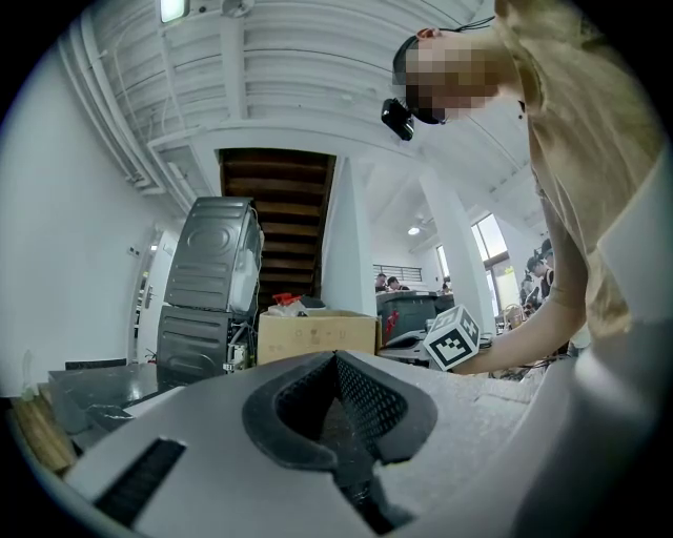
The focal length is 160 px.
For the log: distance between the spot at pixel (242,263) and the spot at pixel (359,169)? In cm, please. Around 133.6 centimeters, point to point.
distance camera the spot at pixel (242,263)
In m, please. About 1.021 meters from the camera.
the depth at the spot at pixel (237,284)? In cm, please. Roughly 90.4 centimeters.
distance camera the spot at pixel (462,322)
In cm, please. I'd estimate 20.2 centimeters.
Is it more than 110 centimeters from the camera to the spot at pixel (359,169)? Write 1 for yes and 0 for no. 1
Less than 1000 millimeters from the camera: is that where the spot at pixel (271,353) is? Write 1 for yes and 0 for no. 1
